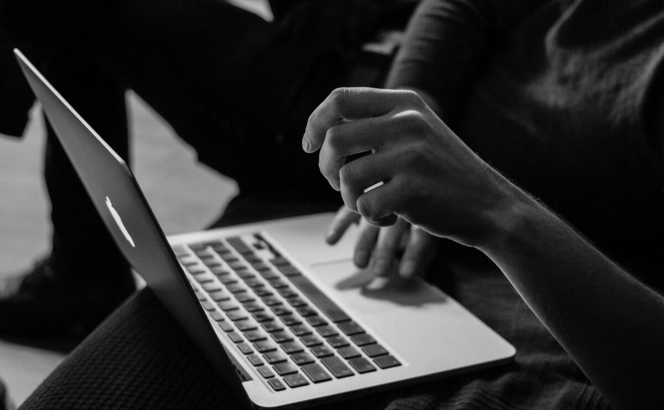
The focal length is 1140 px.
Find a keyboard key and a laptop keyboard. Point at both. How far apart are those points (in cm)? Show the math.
Keyboard key: pixel (319, 299), depth: about 85.8 cm
Laptop keyboard: pixel (279, 315), depth: about 82.8 cm
Offset in the image plane: about 3.1 cm
Depth offset = 85.8 - 82.8 = 3.0 cm
Distance = sqrt(offset in the image plane^2 + depth offset^2) = sqrt(3.1^2 + 3.0^2) = 4.3 cm
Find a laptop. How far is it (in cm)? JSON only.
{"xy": [276, 292], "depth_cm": 86.3}
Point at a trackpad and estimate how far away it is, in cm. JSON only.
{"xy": [374, 289], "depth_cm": 89.0}
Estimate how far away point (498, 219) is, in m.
0.696
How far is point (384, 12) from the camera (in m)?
1.167
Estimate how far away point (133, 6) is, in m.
1.114
